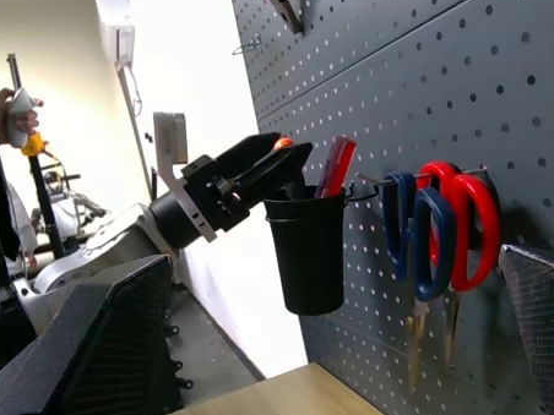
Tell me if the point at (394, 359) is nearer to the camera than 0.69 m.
yes

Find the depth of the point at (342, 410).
I'd estimate 0.597 m.

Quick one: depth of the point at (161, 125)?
I'd estimate 0.359 m.

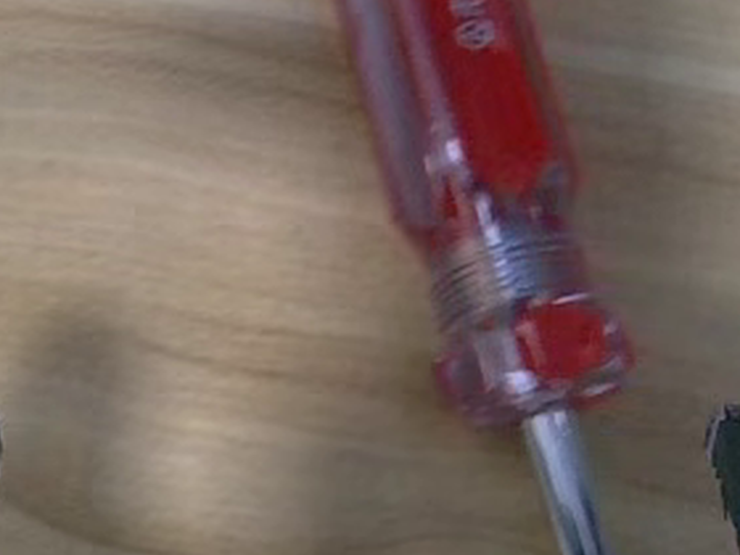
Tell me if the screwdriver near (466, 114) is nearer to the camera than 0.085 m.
no

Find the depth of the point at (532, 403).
I'd estimate 0.119 m.

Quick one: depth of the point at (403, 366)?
I'd estimate 0.133 m.

